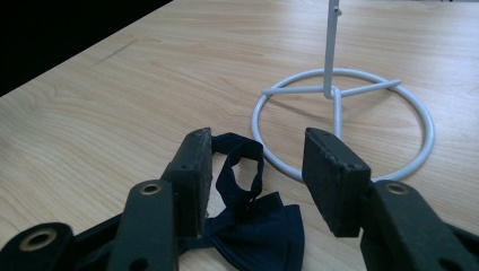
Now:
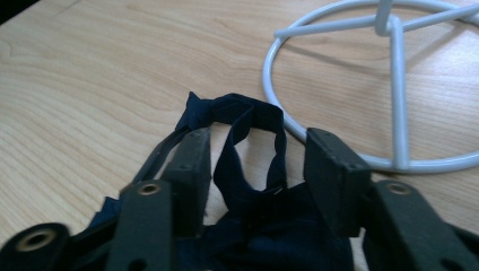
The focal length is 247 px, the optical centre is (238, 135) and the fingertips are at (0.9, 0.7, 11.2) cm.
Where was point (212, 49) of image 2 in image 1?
[216, 99]
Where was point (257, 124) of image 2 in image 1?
[245, 155]
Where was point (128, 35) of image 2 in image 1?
[151, 85]
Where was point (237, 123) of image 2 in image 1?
[232, 153]
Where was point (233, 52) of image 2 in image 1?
[231, 103]
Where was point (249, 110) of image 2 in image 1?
[240, 144]
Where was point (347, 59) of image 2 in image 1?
[312, 111]
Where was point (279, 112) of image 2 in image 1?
[261, 146]
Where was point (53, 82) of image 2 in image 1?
[91, 119]
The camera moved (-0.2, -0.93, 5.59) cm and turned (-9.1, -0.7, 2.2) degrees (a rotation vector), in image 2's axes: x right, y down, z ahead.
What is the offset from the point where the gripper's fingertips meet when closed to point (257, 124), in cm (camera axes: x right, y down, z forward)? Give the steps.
In image 1: (245, 155)
Lens distortion: small, but the point shifts too little to triangulate reliably
Estimated depth ≈ 12.6 cm
Right of the camera = (x - centre x) * depth / focal length = (257 - 238) * 12.6 / 247 = 1.0 cm
Down from the camera = (y - centre y) * depth / focal length = (124 - 135) * 12.6 / 247 = -0.6 cm
From the fingertips = (right, down, depth) - fingertips = (1.0, -0.6, 12.6) - (0.9, 0.7, 11.2) = (0.1, -1.3, 1.4) cm
Between the fingers? no
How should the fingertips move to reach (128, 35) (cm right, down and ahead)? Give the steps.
In image 1: (151, 85)
Lens distortion: small
With the camera's turn undone = (151, 85) rotated by (9.1, 0.7, -2.2) degrees = (148, 46)
Parallax in x = 148 - 128 = 20 px
Pixels from centre = 148 - 238 = -90 px
Depth = (focal length * move right - pixels from centre * move ahead) / parallax = (247 * (-0.2) - (-90) * 5.59) / 20 = (-49.4 - (-503.1)) / 20 = 453.7 / 20 = 22.7 cm
Right of the camera ≈ -10.3 cm
Down from the camera ≈ -9.3 cm
From the fingertips = (right, down, depth) - fingertips = (-10.3, -9.3, 22.7) - (0.9, 0.7, 11.2) = (-11.2, -10.0, 11.5) cm
Between the fingers? no
